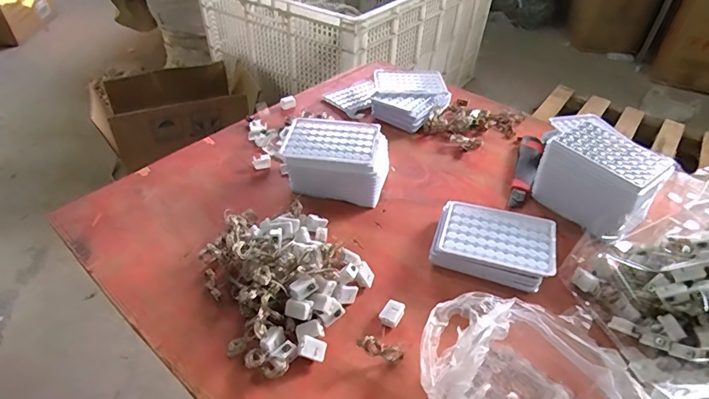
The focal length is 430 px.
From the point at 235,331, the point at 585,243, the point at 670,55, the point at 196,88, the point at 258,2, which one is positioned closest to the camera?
the point at 235,331

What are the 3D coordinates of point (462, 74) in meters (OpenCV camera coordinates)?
(0.489, -0.565, 1.959)

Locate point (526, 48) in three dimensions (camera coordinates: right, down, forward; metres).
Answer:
(0.915, -0.804, 2.309)

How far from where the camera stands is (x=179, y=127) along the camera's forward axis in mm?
1291

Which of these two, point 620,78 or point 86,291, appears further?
point 620,78

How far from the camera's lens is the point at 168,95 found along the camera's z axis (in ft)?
4.647

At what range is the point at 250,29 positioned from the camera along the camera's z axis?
1.396m

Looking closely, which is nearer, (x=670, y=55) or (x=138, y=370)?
(x=138, y=370)

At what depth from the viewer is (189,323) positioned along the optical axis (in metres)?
0.469

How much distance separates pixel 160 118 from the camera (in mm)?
1243

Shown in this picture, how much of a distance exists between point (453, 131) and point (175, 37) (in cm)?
150.9

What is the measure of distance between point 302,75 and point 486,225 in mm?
991

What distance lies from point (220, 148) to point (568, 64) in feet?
6.638

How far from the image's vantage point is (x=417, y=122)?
755mm

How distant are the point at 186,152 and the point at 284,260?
1.106 feet

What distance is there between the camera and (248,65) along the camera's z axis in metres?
1.484

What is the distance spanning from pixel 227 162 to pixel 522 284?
459mm

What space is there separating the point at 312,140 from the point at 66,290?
2.851 ft

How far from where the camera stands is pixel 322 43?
1259 millimetres

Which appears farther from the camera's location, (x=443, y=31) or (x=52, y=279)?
(x=443, y=31)

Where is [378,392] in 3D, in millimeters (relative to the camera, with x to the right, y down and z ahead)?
(24, 188, 422)

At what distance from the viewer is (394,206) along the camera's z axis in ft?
2.032

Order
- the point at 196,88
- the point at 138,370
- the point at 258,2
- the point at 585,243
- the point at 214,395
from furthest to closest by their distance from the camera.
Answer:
the point at 196,88, the point at 258,2, the point at 138,370, the point at 585,243, the point at 214,395
